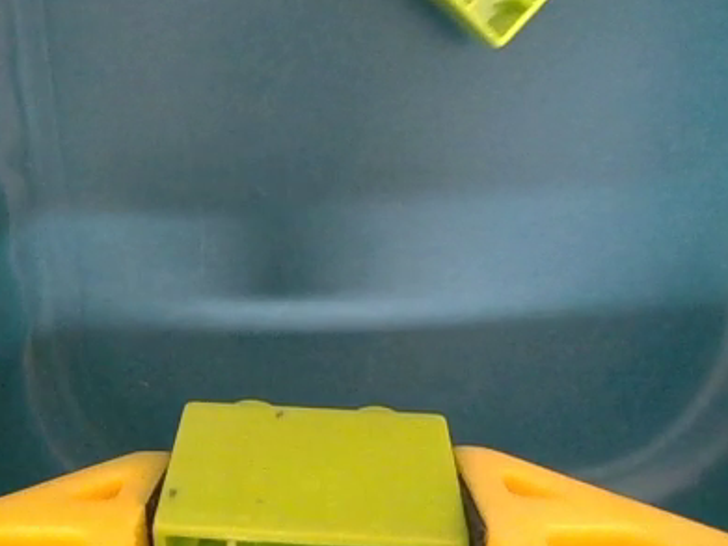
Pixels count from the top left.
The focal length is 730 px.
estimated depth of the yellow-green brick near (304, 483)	7.9 cm.
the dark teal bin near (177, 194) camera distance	12.2 cm.
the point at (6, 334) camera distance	11.9 cm.
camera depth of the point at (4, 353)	11.9 cm.
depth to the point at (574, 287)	13.6 cm.
